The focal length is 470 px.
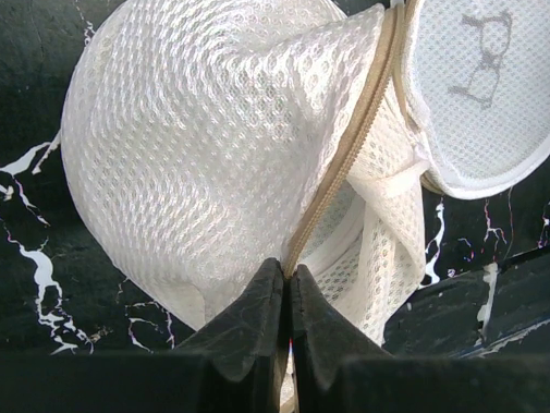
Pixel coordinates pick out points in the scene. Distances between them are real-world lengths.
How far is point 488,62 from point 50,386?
0.957 ft

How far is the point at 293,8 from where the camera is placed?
6.94 inches

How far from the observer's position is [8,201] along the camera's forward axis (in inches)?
7.94

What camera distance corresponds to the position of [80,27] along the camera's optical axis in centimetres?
19.2

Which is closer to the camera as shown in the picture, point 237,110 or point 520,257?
point 237,110

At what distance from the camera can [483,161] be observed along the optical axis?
0.942 feet

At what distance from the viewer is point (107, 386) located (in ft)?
0.105

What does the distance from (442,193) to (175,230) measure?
0.183 m

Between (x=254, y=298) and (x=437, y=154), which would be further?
(x=437, y=154)

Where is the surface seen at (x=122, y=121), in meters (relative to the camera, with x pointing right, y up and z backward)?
(-0.054, 0.030, -0.169)

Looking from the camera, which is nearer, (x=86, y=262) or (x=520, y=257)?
(x=86, y=262)

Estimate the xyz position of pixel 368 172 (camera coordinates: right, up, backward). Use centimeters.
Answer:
(3.0, 1.1, -15.0)

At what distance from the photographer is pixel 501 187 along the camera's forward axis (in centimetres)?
29.7

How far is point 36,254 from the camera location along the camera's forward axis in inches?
8.38

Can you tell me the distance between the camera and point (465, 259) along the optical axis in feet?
1.042

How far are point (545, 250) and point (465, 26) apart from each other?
0.628 feet

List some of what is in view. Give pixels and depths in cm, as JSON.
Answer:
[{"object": "tan zip", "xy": [346, 134], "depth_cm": 13.5}]

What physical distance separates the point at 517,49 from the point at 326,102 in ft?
0.648
